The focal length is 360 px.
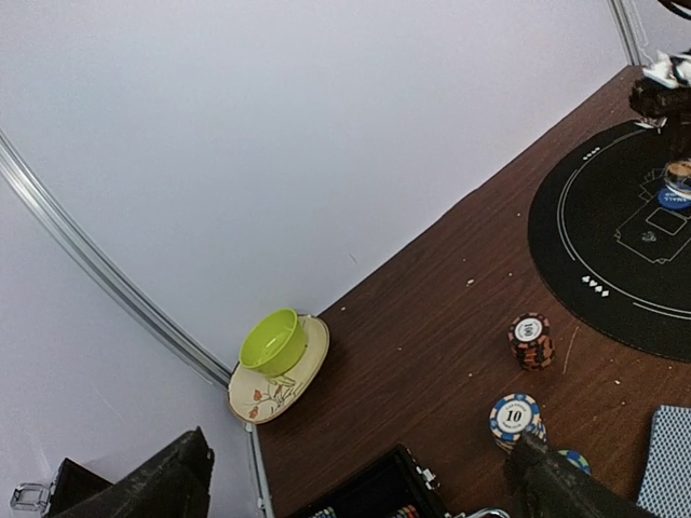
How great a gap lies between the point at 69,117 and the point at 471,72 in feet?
2.133

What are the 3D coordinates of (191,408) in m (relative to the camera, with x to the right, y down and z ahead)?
(-0.245, 0.208, 0.480)

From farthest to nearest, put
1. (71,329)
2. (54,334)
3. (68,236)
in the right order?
(68,236) > (71,329) > (54,334)

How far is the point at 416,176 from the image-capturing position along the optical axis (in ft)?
1.926

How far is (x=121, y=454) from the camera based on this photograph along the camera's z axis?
298mm

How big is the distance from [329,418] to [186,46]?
1.776ft

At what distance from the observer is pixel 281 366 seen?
0.499 metres

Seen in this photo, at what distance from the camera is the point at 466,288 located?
45.6 centimetres

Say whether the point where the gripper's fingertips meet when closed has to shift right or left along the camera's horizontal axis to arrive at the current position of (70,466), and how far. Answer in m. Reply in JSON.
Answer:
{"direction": "left", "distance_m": 0.234}

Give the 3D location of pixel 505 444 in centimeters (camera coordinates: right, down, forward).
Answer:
(11.8, 13.6, 24.6)

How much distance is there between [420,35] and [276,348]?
555mm

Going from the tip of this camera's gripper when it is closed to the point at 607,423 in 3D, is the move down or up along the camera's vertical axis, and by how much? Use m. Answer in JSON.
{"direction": "down", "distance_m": 0.075}

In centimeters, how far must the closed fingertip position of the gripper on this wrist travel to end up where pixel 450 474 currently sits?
25.0

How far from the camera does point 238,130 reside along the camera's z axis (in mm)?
481

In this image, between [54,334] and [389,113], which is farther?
[389,113]

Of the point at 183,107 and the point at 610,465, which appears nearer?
the point at 610,465

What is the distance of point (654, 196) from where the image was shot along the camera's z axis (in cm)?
35.1

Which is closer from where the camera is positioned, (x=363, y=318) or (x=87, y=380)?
(x=87, y=380)

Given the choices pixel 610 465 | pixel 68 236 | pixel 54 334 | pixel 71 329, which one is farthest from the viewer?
pixel 68 236

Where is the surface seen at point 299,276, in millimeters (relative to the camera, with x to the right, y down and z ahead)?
(-91, 12, 592)

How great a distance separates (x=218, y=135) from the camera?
0.475 m

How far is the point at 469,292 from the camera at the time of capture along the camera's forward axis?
0.447 metres

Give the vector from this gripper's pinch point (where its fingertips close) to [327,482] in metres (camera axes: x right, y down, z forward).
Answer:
(-0.031, 0.181, 0.259)

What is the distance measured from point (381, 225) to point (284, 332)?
0.237 m

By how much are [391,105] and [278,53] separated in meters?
0.193

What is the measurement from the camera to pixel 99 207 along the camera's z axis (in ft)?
1.483

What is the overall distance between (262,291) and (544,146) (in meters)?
0.572
